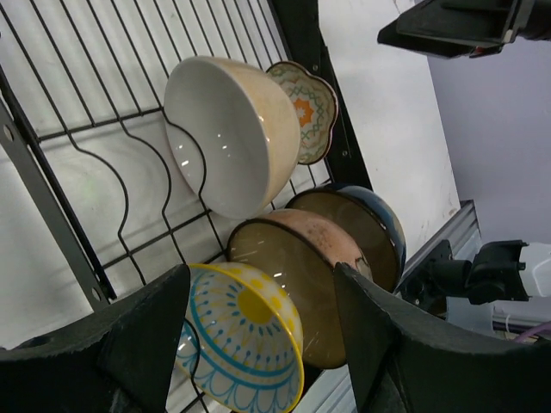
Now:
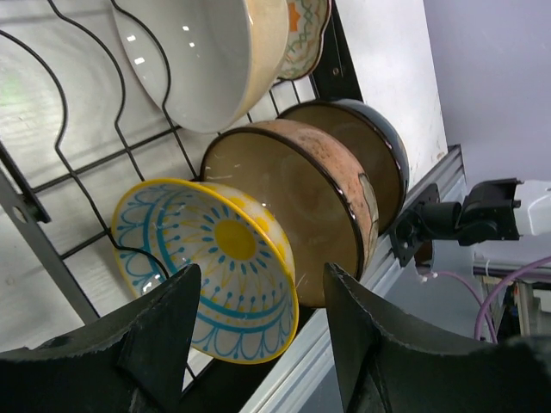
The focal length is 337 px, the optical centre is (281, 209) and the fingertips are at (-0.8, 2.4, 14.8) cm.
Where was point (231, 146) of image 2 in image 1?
[252, 231]
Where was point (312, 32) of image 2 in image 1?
[324, 124]
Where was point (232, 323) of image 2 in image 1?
[249, 379]
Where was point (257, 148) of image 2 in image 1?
[274, 233]
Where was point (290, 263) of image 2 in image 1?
[298, 334]
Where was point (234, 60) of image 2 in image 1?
[258, 157]
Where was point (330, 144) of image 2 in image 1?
[332, 235]
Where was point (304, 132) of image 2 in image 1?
[311, 224]
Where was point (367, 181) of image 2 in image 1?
[363, 264]
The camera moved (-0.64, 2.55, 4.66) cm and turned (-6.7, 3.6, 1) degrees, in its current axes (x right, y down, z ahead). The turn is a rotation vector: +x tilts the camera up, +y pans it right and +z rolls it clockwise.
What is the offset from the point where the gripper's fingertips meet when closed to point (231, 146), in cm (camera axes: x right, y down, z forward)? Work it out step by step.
Same point in image 1: (252, 231)
Lens distortion: small
Without the rotation = (252, 231) rotated by (6.7, -3.6, -1) degrees = (231, 192)
Disparity in y = 192 - 146 = 46 px
Pixels from centre = 192 - 209 = -17 px
Depth = (focal length × move down - pixels from centre × move ahead) / disparity = (337 × 2.55 - (-17) × 4.66) / 46 = (859.35 - (-79.22)) / 46 = 938.57 / 46 = 20.4 cm
Right of the camera = (x - centre x) × depth / focal length = (231 - 281) × 20.4 / 337 = -3.0 cm
Down from the camera = (y - centre y) × depth / focal length = (146 - 209) × 20.4 / 337 = -3.8 cm
Offset = (right, down, depth) - fingertips = (-3.0, -3.8, 20.4) - (-0.8, 2.4, 14.8) = (-2.2, -6.2, 5.6) cm
Between the fingers? no
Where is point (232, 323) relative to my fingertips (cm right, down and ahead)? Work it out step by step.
Same point in image 1: (249, 379)
Lens distortion: small, but the parallax is too slight for a reliable depth
Estimated depth ≈ 22.4 cm
Right of the camera = (x - centre x) × depth / focal length = (232 - 281) × 22.4 / 337 = -3.3 cm
Down from the camera = (y - centre y) × depth / focal length = (323 - 209) × 22.4 / 337 = 7.6 cm
Offset = (right, down, depth) - fingertips = (-3.3, 7.6, 22.4) - (-0.8, 2.4, 14.8) = (-2.5, 5.2, 7.6) cm
Between the fingers? no
